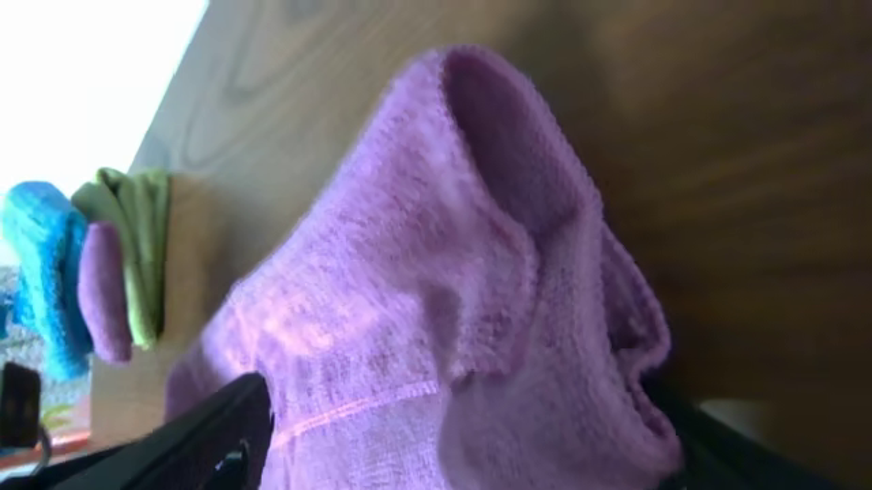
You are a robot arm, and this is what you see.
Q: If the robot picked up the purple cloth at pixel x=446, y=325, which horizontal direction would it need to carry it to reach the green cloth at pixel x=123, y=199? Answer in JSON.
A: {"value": "left"}
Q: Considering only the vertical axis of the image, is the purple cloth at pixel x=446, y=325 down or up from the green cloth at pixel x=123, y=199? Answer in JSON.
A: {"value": "down"}
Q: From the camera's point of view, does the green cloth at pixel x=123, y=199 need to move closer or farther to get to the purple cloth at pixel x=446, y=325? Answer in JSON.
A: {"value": "closer"}
